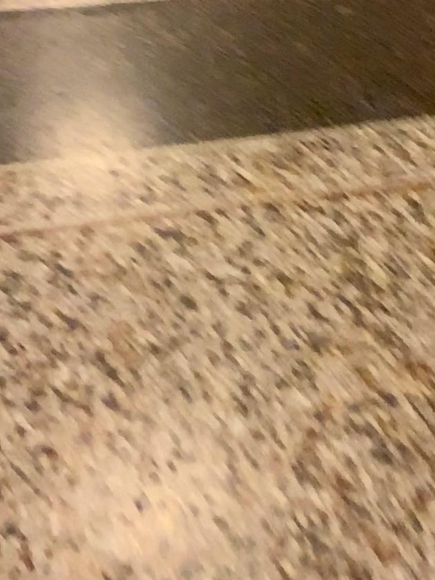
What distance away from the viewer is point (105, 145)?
78.2 inches

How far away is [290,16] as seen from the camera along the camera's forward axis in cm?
234

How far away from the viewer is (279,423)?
60.5 inches

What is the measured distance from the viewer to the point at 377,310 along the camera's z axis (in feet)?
5.57

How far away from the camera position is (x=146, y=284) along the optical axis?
5.69 ft

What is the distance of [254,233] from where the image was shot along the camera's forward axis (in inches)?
71.9

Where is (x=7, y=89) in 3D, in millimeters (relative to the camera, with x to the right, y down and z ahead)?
(-407, -387, 2110)

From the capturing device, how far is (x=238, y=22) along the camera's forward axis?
2317 mm

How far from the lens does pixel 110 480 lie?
4.81 ft

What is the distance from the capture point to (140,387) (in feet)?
5.18
